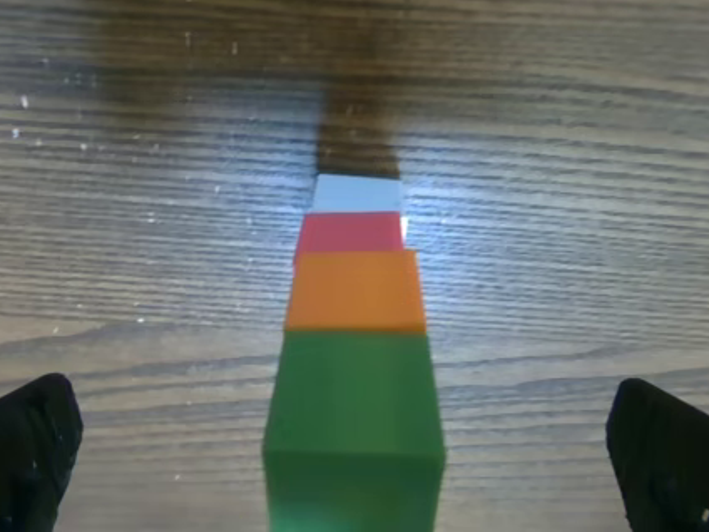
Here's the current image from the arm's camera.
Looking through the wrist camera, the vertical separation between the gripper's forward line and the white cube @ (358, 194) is 9 millimeters up.
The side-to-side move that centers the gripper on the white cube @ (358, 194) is 3 millimeters right.
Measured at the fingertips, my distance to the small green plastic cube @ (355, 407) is 16 millimeters.
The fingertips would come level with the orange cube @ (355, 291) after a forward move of 15 millimeters.
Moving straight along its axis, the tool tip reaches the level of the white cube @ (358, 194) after 73 millimeters.
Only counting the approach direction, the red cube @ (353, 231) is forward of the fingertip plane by 39 millimeters.
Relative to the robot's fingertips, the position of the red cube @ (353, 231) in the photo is higher.
